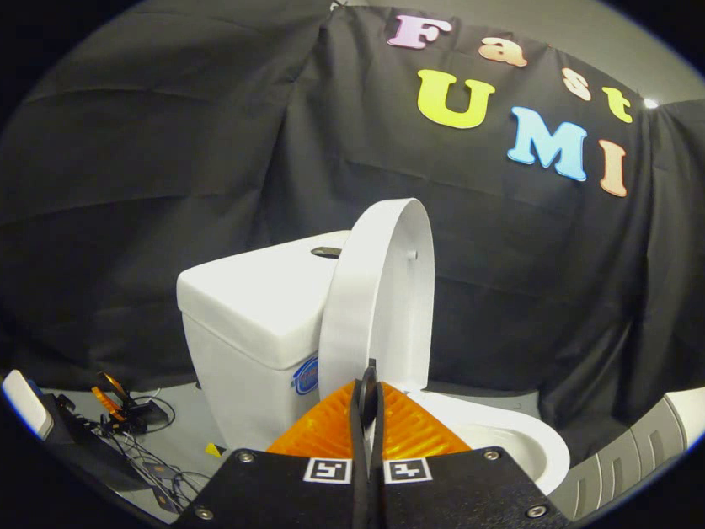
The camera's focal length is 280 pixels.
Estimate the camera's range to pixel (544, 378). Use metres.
1.032
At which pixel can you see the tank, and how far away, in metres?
(248, 312), 0.162 m
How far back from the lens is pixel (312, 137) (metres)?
1.043
